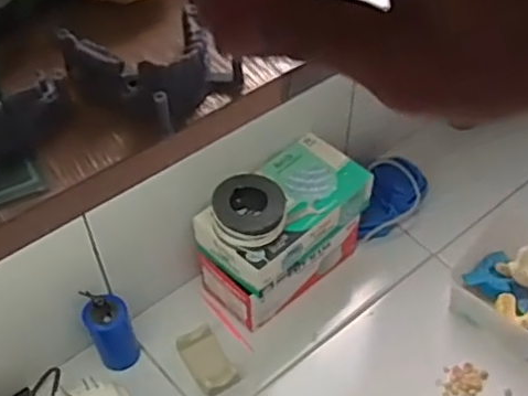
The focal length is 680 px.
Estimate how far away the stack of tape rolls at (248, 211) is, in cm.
81.5
